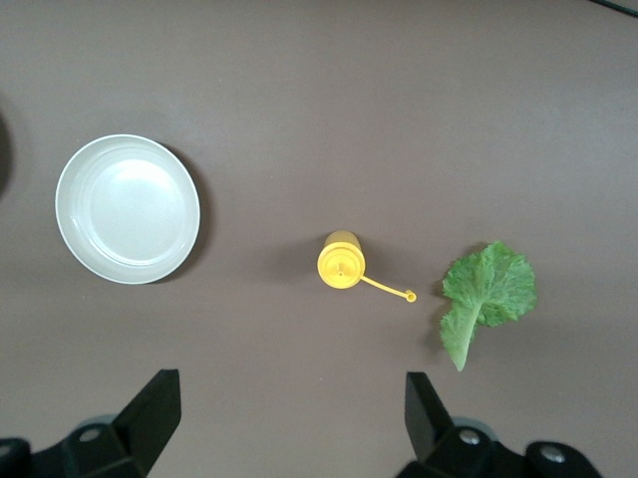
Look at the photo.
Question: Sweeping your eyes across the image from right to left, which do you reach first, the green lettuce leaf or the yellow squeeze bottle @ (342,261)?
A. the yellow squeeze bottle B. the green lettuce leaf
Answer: B

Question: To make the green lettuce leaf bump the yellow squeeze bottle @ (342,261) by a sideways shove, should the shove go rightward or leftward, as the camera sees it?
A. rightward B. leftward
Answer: B

